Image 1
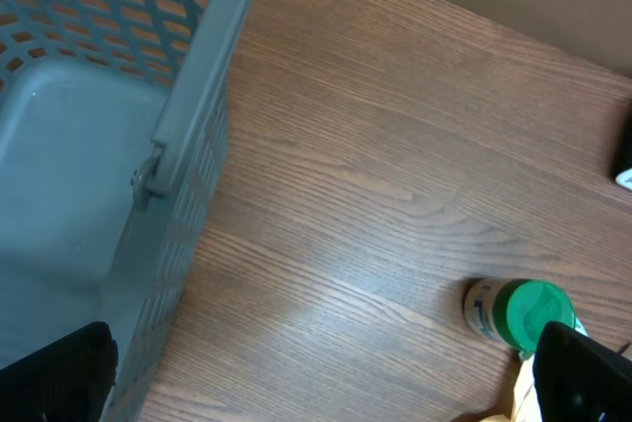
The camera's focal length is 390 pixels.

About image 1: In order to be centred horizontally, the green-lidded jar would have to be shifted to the left.
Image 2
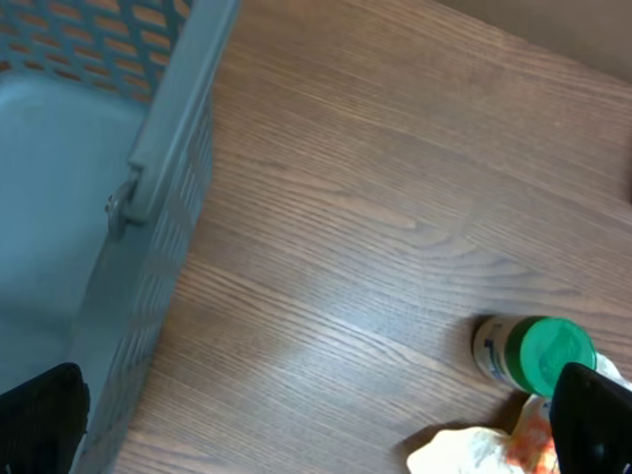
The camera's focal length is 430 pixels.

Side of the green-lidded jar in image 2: right.
